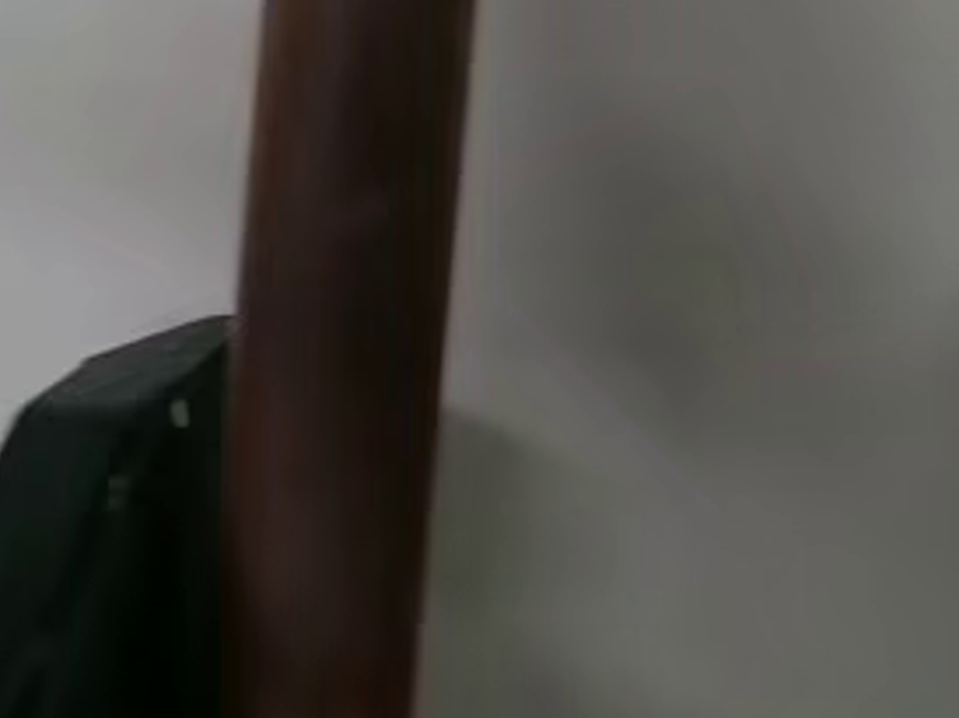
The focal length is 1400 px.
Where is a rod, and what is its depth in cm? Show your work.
Pixel: (372, 96)
Edge pixels: (246, 221), (452, 239)
Span in pixels = sqrt((452 - 246)^2 + (239 - 221)^2) = 207 px
True span: about 1.1 cm
Depth = focal length * true span / span in pixels = 1400 * 1.1 / 207 = 7.4 cm
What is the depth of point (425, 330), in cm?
7.4
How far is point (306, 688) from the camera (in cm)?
7.2
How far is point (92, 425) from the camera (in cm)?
7.4
